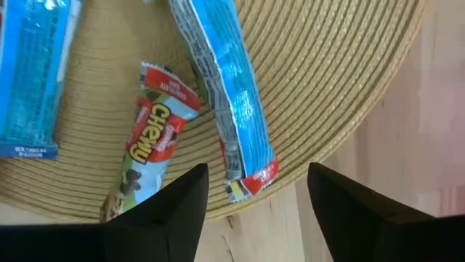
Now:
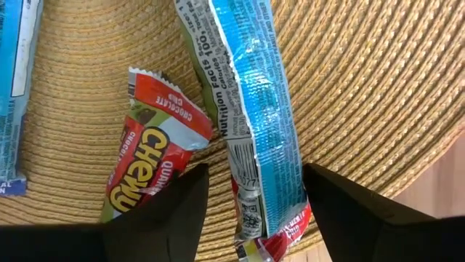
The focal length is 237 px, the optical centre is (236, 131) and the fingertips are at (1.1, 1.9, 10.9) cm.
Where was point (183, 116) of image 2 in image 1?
[180, 96]
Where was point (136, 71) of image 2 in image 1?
[146, 65]
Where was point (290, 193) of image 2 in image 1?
[259, 147]
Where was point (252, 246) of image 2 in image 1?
[236, 184]
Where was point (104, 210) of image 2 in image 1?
[125, 162]
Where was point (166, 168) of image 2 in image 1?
[169, 130]
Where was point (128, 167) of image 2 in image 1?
[143, 130]
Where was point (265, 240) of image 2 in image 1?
[245, 180]
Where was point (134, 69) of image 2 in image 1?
[145, 63]
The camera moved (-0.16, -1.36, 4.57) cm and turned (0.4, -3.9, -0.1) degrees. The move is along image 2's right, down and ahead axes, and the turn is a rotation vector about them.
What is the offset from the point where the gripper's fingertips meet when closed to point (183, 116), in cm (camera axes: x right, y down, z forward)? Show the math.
In image 1: (180, 96)
Lens distortion: small
Corrected for the turn = (180, 96) rotated by (-0.4, 3.9, 0.1) degrees = (197, 98)
Parallax in y = 98 - 116 = -18 px
Pixels from centre = 98 - 131 = -33 px
Depth = (focal length × move down - pixels from centre × move ahead) / parallax = (237 × (-1.36) - (-33) × 4.57) / (-18) = (-322.32 - (-150.81)) / (-18) = -171.51 / (-18) = 9.5 cm
Right of the camera = (x - centre x) × depth / focal length = (183 - 236) × 9.5 / 237 = -2.1 cm
Down from the camera = (y - centre y) × depth / focal length = (116 - 131) × 9.5 / 237 = -0.6 cm
From the fingertips = (right, down, depth) - fingertips = (-2.1, -0.6, 9.5) - (1.1, 1.9, 10.9) = (-3.2, -2.5, -1.4) cm
Is that point where the fingertips would close? no
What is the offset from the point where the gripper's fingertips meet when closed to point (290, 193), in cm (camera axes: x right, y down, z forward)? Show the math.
In image 1: (259, 147)
Lens distortion: small
Corrected for the turn = (259, 147) rotated by (-0.4, 3.9, 0.1) degrees = (275, 149)
Parallax in y = 149 - 193 = -44 px
Pixels from centre = 149 - 131 = 18 px
Depth = (focal length × move down - pixels from centre × move ahead) / parallax = (237 × (-1.36) - 18 × 4.57) / (-44) = (-322.32 - 82.26) / (-44) = -404.58 / (-44) = 9.2 cm
Right of the camera = (x - centre x) × depth / focal length = (290 - 236) × 9.2 / 237 = 2.1 cm
Down from the camera = (y - centre y) × depth / focal length = (193 - 131) × 9.2 / 237 = 2.4 cm
From the fingertips = (right, down, depth) - fingertips = (2.1, 2.4, 9.2) - (1.1, 1.9, 10.9) = (1.0, 0.5, -1.7) cm
Is that point where the fingertips would close? yes
